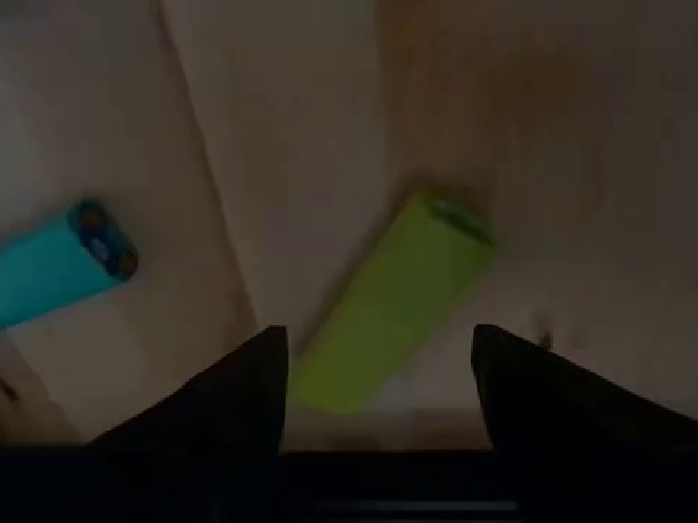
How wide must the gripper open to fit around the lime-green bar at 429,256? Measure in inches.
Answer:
1.1 inches.
